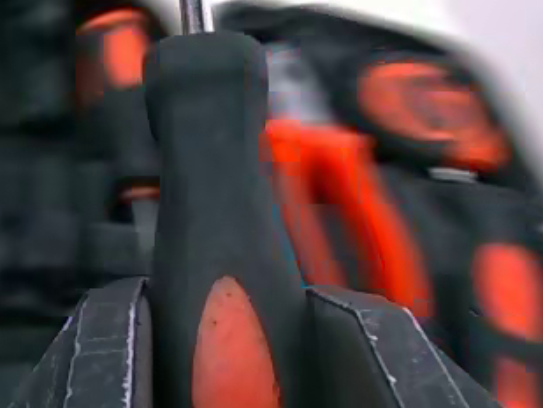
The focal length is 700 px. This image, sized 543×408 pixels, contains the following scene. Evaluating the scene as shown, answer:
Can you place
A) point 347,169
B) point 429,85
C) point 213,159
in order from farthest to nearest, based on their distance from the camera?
point 429,85
point 347,169
point 213,159

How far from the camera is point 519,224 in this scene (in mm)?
282

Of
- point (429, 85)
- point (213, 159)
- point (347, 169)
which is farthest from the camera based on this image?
point (429, 85)

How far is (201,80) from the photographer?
0.11 m

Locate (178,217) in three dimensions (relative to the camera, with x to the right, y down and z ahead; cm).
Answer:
(-1.3, 0.2, 9.5)

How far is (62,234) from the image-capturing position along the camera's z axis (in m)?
0.20

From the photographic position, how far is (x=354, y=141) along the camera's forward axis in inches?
10.81

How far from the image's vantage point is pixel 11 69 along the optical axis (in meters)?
0.24

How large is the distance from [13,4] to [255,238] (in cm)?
20.1

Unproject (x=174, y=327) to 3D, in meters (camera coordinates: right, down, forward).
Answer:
(-0.012, 0.015, 0.085)

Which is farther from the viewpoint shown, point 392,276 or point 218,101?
point 392,276

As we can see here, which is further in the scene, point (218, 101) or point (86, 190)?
point (86, 190)

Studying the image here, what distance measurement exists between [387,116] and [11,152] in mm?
150

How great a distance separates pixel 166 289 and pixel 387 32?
0.864ft

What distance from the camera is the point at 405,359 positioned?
74mm

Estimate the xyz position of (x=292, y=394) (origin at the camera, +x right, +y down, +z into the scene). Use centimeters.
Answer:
(0.3, 2.3, 8.2)

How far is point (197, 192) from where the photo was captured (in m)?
0.10

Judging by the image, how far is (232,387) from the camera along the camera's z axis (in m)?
0.08

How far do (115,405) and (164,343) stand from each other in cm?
2.4

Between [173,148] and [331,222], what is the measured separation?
15.3 cm

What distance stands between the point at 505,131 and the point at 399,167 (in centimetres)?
6.2

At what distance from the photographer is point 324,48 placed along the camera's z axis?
314mm
